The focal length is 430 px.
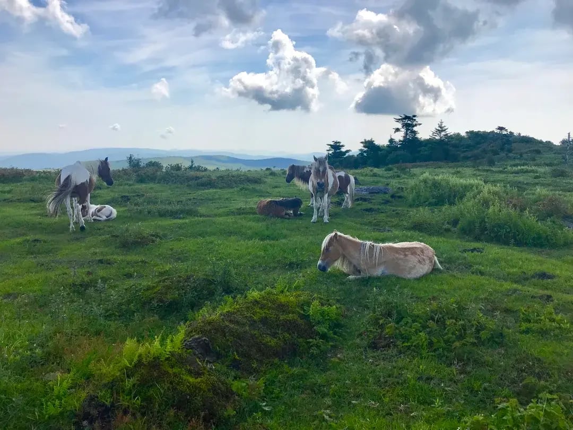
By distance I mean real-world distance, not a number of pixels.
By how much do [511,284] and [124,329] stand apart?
7493 millimetres

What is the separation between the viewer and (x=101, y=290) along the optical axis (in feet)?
28.2

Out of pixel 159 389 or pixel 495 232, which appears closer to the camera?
pixel 159 389

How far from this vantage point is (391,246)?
9578 mm

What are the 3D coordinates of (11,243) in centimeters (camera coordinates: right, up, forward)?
(-817, -86, 1267)

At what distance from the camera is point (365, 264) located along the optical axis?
367 inches

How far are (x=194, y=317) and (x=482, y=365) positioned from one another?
443cm

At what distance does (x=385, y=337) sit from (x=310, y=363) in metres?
1.30

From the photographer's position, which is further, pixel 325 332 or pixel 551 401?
pixel 325 332

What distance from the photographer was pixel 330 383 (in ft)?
18.0

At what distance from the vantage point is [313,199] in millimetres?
17812

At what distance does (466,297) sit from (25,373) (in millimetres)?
7140

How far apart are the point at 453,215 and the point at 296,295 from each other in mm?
9406

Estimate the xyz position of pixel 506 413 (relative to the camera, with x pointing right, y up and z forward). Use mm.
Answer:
(2228, -2008, 4312)

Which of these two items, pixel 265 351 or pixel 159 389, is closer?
pixel 159 389

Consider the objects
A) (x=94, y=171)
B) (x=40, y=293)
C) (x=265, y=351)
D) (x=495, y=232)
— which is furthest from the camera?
(x=94, y=171)

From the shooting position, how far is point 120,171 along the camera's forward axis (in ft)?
101

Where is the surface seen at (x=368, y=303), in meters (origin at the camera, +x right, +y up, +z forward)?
(1.52, -1.63, 7.89)

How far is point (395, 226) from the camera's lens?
14992 millimetres

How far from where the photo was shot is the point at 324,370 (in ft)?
19.3

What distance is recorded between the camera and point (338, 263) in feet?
31.6

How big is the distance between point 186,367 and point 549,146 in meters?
51.8

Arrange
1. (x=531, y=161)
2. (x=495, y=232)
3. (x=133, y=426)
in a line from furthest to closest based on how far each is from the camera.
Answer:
(x=531, y=161) → (x=495, y=232) → (x=133, y=426)
